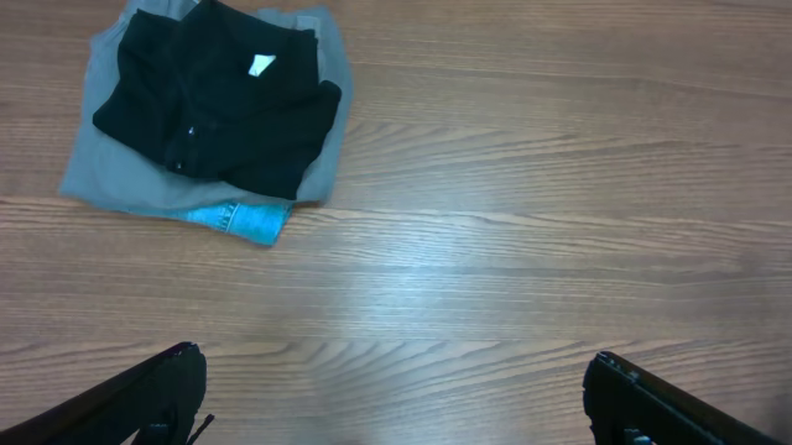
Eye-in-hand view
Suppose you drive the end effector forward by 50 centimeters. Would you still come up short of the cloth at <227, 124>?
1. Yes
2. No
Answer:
2
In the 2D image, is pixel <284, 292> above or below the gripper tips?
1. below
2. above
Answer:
2
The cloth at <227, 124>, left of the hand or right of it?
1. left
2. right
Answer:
1
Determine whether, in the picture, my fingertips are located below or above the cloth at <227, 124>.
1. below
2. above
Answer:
1
